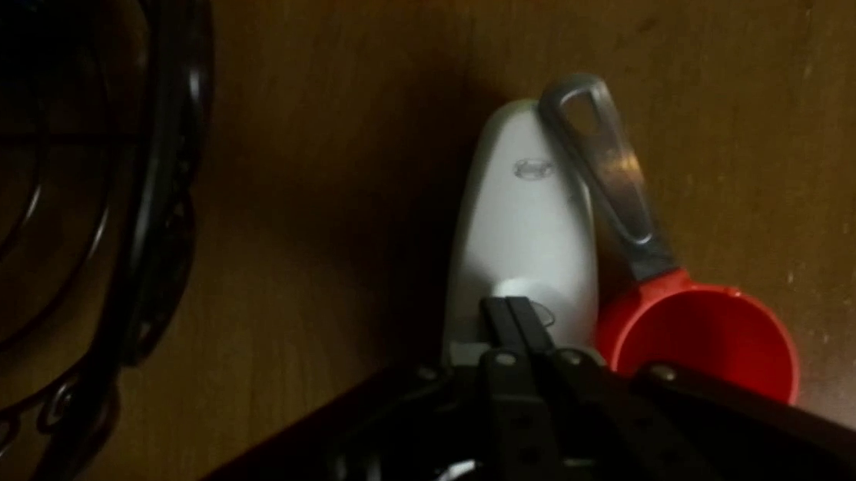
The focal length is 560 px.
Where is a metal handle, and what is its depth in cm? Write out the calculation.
Position in the image: (598, 147)
Endpoints: (561, 81), (672, 270)
Apparent span = sqrt((672 - 561)^2 + (270 - 81)^2) = 219 px
Physical span: about 6.7 cm
Distance from the camera = focal length * physical span / apparent span = 560 * 6.7 / 219 = 17.1 cm
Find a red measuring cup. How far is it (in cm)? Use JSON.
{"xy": [680, 321], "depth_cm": 18.5}
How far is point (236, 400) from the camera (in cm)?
20.8
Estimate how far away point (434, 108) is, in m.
0.196
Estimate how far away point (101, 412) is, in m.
0.091
